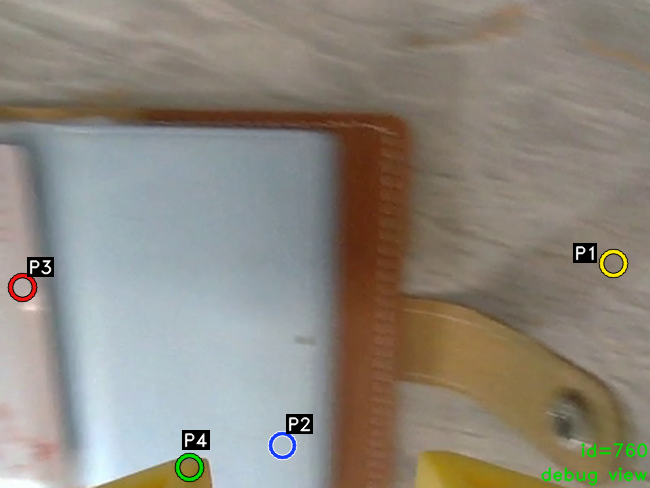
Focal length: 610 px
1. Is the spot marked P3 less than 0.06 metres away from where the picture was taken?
No
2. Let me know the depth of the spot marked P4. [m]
Approximately 0.085 metres
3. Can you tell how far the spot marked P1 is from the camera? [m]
Approximately 0.135 metres
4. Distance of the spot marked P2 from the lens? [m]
Approximately 0.142 metres
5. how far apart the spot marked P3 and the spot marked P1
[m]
Approximately 0.133 metres
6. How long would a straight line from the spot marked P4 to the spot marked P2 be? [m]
Approximately 0.060 metres
